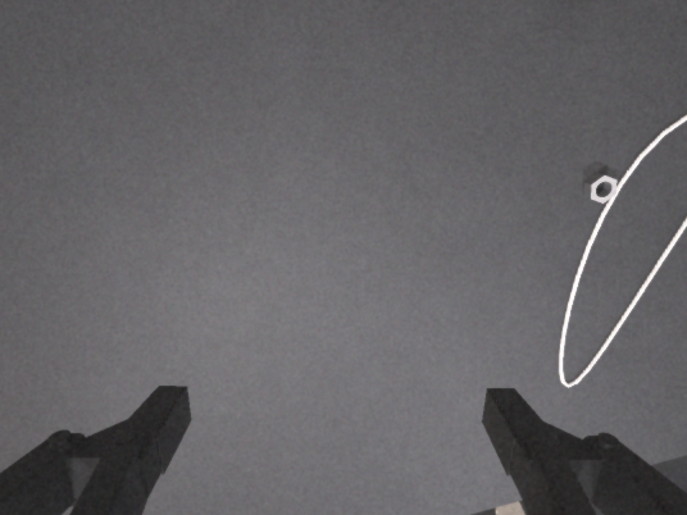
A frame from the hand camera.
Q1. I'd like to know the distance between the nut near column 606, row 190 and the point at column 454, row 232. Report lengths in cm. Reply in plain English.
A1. The point at column 454, row 232 lies at a distance from the nut near column 606, row 190 of about 12.0 cm.

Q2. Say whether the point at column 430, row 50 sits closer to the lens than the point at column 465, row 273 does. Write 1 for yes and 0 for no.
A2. 1

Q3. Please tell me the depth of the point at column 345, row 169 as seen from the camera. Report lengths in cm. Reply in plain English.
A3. From where the picture was taken, the point at column 345, row 169 is about 32.8 cm away.

